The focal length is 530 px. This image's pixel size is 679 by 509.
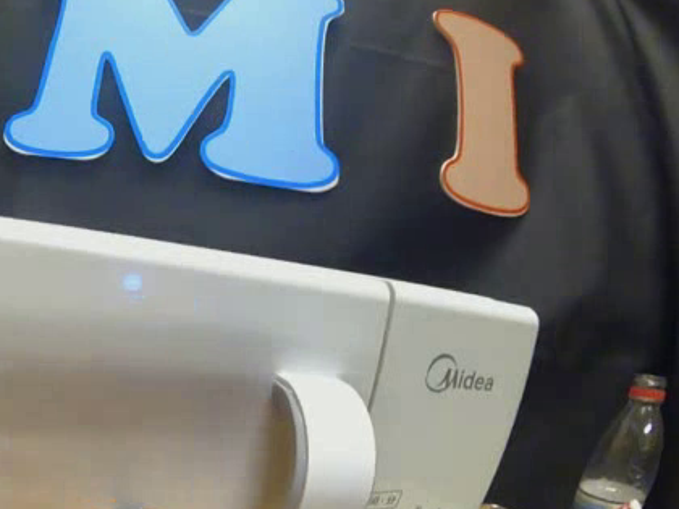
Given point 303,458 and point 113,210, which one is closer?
point 303,458

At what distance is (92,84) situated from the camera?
17.89 inches

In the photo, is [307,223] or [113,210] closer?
[113,210]

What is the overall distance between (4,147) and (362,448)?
461 mm

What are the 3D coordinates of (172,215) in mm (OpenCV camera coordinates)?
(-153, -43, 473)

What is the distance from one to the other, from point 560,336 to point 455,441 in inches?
20.87

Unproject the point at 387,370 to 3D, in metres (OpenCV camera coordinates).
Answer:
(0.015, 0.037, 0.151)

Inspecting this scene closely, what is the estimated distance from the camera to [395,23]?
60.2 cm

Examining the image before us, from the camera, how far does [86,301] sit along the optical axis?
0.113 m

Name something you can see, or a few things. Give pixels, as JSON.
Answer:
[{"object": "clear plastic bottle", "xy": [607, 503]}]

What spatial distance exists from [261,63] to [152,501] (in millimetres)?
507

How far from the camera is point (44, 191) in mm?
427

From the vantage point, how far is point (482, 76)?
642 mm

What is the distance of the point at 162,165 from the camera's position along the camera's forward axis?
1.556 ft

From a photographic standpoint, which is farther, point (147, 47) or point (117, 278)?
point (147, 47)

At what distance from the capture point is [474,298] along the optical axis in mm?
177

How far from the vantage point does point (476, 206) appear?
0.607 metres

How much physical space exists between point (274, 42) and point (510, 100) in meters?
0.320
